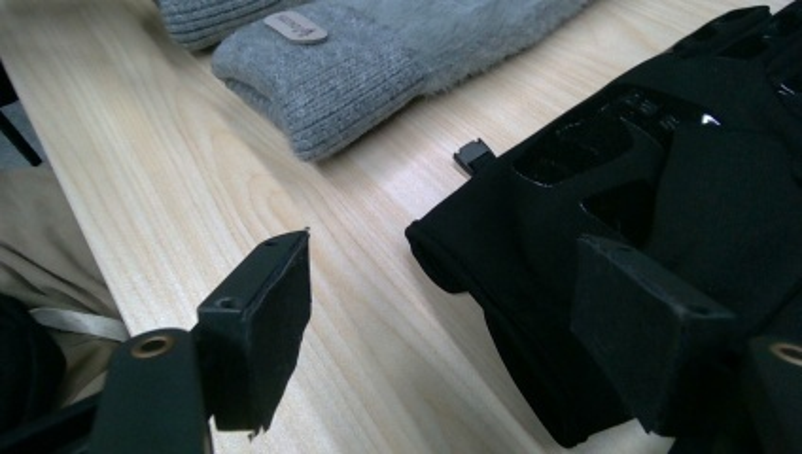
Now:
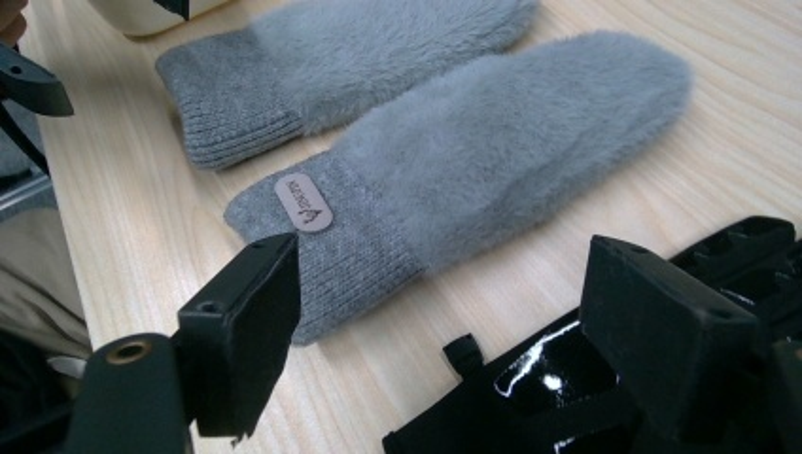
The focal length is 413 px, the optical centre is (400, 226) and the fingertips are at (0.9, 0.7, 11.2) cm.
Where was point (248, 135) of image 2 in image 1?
[228, 3]
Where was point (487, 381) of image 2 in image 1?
[502, 166]
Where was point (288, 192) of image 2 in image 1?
[279, 21]
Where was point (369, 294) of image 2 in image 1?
[374, 96]
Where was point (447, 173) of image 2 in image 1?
out of view
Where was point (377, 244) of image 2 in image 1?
[376, 50]
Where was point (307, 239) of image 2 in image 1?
[304, 48]
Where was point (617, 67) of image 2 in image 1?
out of view
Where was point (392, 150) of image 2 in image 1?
out of view
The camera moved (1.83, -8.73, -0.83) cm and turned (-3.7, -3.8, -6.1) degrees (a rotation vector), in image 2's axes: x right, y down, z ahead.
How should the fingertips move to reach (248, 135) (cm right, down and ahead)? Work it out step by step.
Same point in image 1: (228, 3)
Lens distortion: small
Corrected for the turn = (228, 3) rotated by (3.7, 3.8, 6.1) degrees = (279, -43)
Shift in y = -43 − 135 = -178 px
Pixels from centre = -43 − 226 = -269 px
Depth = (focal length × move down − pixels from centre × move ahead) / shift = (413 × (-8.73) − (-269) × (-0.83)) / (-178) = (-3605.49 − 223.27) / (-178) = -3828.76 / (-178) = 21.5 cm
Right of the camera = (x − centre x) × depth / focal length = (248 − 400) × 21.5 / 413 = -7.9 cm
Down from the camera = (y − centre y) × depth / focal length = (135 − 226) × 21.5 / 413 = -4.7 cm
Offset = (right, down, depth) − fingertips = (-7.9, -4.7, 21.5) − (0.9, 0.7, 11.2) = (-8.8, -5.4, 10.3) cm
Would closing now pinch that exact spot? no
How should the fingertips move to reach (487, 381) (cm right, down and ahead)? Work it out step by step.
Same point in image 1: (502, 166)
Lens distortion: small
Corrected for the turn = (502, 166) rotated by (3.7, 3.8, 6.1) degrees = (540, 150)
Shift in y = 150 − 381 = -231 px
Pixels from centre = 150 − 226 = -76 px
Depth = (focal length × move down − pixels from centre × move ahead) / shift = (413 × (-8.73) − (-76) × (-0.83)) / (-231) = (-3605.49 − 63.08) / (-231) = -3668.57 / (-231) = 15.9 cm
Right of the camera = (x − centre x) × depth / focal length = (487 − 400) × 15.9 / 413 = 3.3 cm
Down from the camera = (y − centre y) × depth / focal length = (381 − 226) × 15.9 / 413 = 6.0 cm
Offset = (right, down, depth) − fingertips = (3.3, 6.0, 15.9) − (0.9, 0.7, 11.2) = (2.4, 5.3, 4.7) cm
Would closing now pinch that exact spot? no
